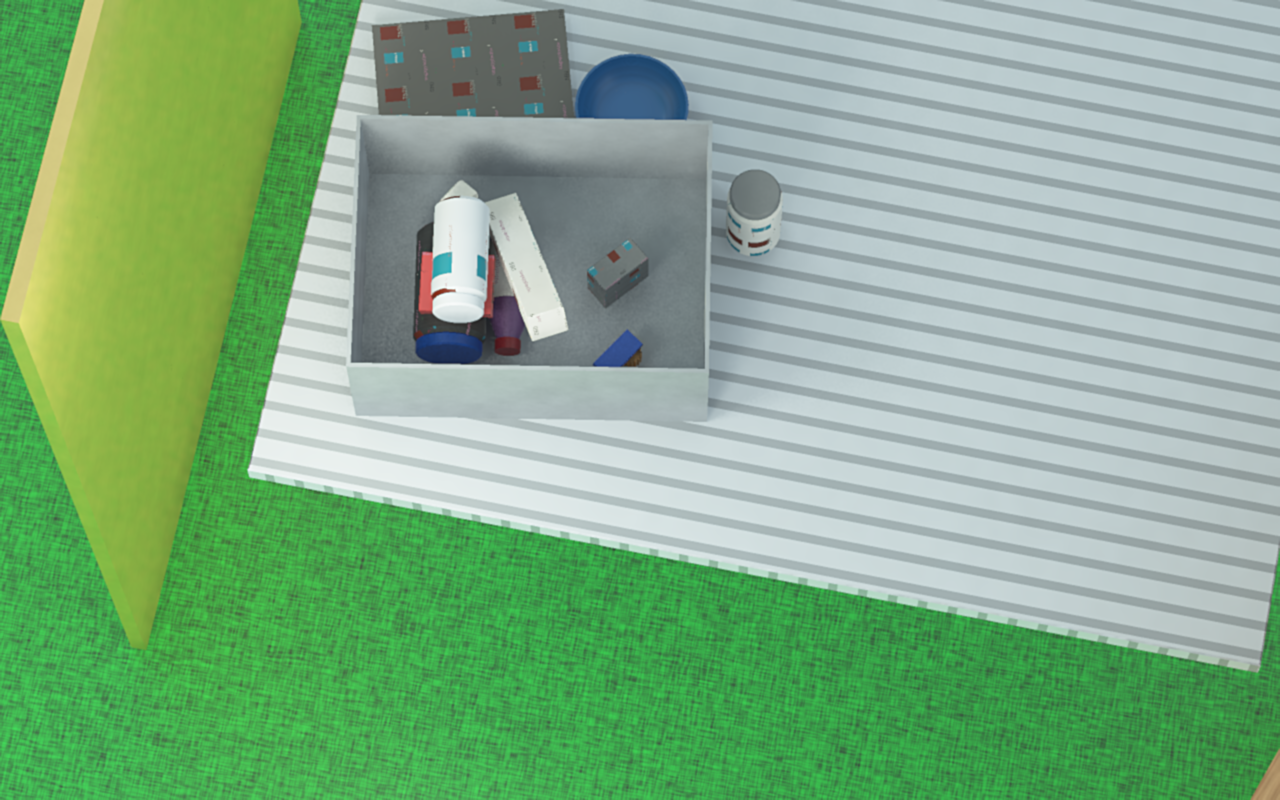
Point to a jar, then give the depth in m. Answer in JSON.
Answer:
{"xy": [754, 212], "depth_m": 5.089}

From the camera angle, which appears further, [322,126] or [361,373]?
[322,126]

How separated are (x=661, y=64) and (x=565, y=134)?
0.197 meters

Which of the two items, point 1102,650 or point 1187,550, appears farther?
point 1102,650

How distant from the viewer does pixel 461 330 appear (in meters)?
5.094

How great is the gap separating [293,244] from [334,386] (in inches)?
39.86

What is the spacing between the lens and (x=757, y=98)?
5.270m

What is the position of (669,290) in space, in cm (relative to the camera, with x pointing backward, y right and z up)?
(-519.0, 3.4, 12.6)

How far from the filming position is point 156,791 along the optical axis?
5896mm

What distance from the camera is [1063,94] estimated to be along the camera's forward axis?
207.53 inches

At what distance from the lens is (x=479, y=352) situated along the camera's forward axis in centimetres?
511.4

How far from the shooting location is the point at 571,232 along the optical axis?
5214 mm

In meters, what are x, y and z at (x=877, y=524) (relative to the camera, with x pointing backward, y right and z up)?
(-5.102, 0.268, -0.141)

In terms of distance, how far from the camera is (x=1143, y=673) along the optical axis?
5945 mm

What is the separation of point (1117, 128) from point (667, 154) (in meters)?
0.533

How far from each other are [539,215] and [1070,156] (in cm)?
62.0

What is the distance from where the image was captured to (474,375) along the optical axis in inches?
197.02
